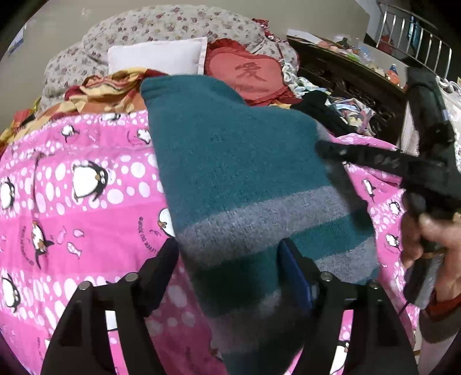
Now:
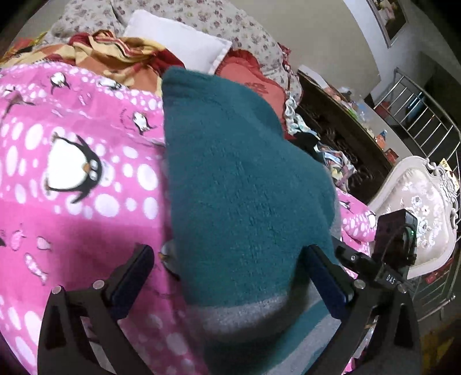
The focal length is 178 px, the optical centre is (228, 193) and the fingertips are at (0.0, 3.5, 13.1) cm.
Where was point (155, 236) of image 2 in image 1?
[151, 207]
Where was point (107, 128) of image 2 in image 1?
[110, 149]
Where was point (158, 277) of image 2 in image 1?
[159, 242]
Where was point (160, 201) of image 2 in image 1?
[150, 182]
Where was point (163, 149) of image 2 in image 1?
[152, 148]
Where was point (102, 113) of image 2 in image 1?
[112, 141]
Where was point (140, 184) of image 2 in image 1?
[134, 175]
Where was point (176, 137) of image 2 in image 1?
[153, 132]
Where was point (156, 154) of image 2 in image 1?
[146, 153]
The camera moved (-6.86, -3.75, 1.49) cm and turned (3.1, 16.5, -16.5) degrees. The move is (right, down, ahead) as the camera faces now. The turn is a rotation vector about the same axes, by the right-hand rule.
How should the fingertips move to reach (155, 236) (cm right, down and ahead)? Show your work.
Same point in image 1: (151, 207)
Lens distortion: small
Corrected for the turn = (151, 207) rotated by (-3.1, -16.5, 16.5) degrees = (77, 185)
Disparity in x = 77 − 155 = -78 px
Pixels from centre = 77 − 228 = -151 px
Depth = (focal length × move right − pixels from centre × move ahead) ÷ disparity = (178 × (-6.86) − (-151) × 1.49) ÷ (-78) = (-1221.08 − (-224.99)) ÷ (-78) = -996.09 ÷ (-78) = 12.8 cm
Right of the camera ≈ -5.8 cm
Down from the camera ≈ 3.3 cm
From the fingertips = (right, down, depth) − fingertips = (-5.8, 3.3, 12.8) − (0.0, 3.5, 13.1) = (-5.8, -0.2, -0.3) cm
Between the fingers? no
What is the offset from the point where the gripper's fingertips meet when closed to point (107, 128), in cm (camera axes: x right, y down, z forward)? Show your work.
Same point in image 1: (110, 149)
Lens distortion: too large to triangulate
Estimated depth ≈ 12.9 cm
Right of the camera ≈ -11.4 cm
Down from the camera ≈ -6.1 cm
From the fingertips = (right, down, depth) − fingertips = (-11.4, -6.1, 12.9) − (0.0, 3.5, 13.1) = (-11.4, -9.6, -0.2) cm
Between the fingers? no
